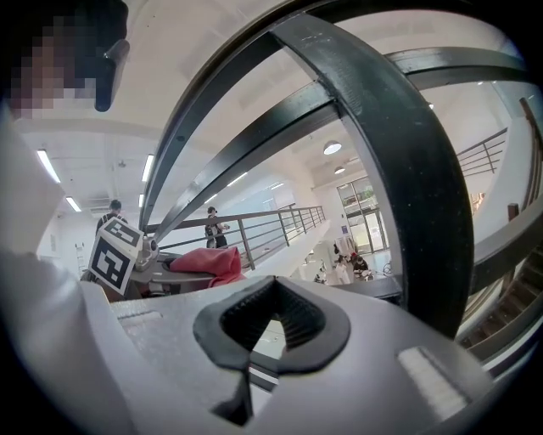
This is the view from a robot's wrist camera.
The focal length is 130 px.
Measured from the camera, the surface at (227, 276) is 0.185 metres away.
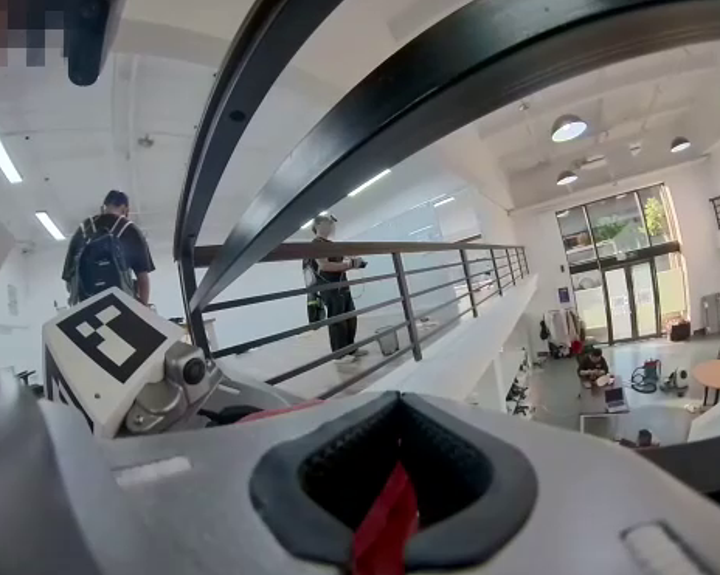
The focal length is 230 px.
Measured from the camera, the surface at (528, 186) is 5.069 metres away.
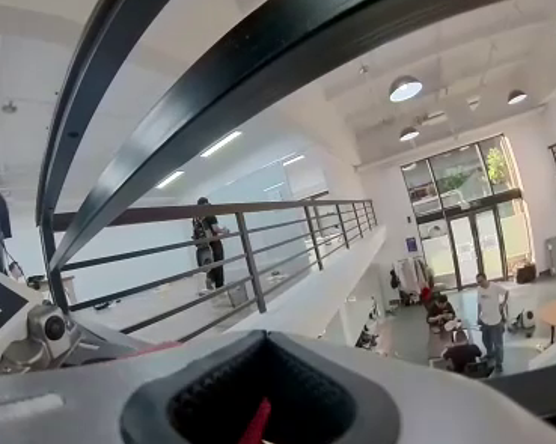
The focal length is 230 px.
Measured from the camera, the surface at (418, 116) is 5.256 metres away.
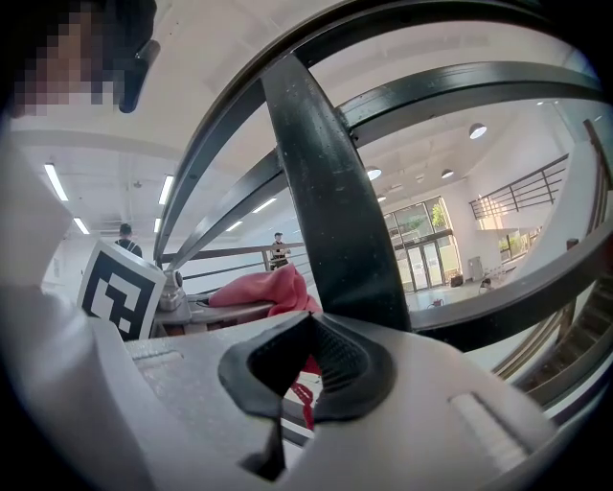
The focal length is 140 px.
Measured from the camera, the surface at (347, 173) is 0.100 metres away.
